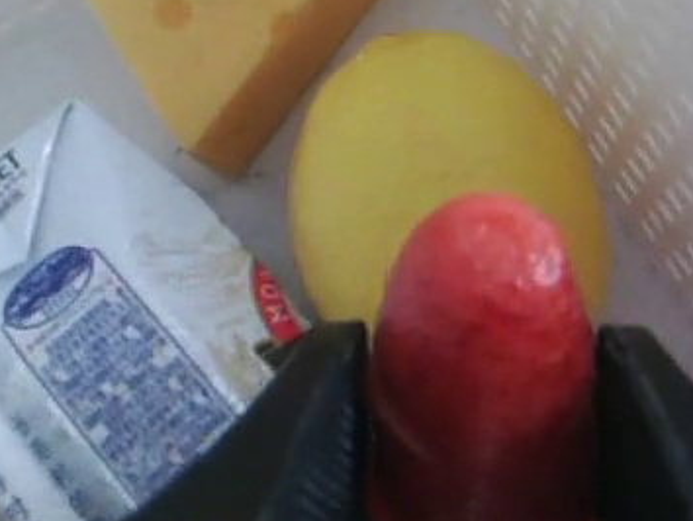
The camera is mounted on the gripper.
- Estimate the distance between the fingertips and the yellow lemon at (x=443, y=173). Measure in centimeters.
- around 4.5 centimeters
- Estimate the distance between the fingertips and the red sausage at (x=486, y=396). Measure in centimeters.
- around 2.5 centimeters
- Estimate the distance between the fingertips and the small blue-white carton at (x=71, y=318). Measure in centimeters.
- around 7.0 centimeters
